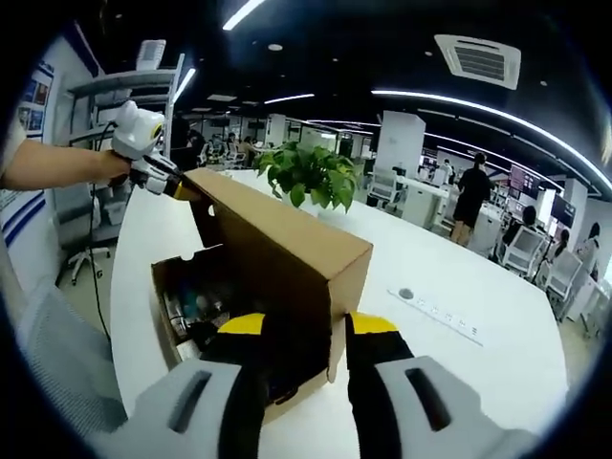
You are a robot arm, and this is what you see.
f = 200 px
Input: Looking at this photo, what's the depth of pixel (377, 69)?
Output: 270.3 centimetres
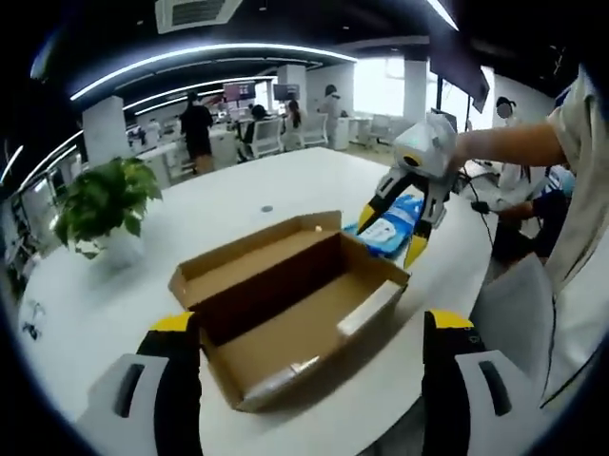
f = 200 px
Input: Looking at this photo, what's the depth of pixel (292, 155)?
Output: 114.5 centimetres
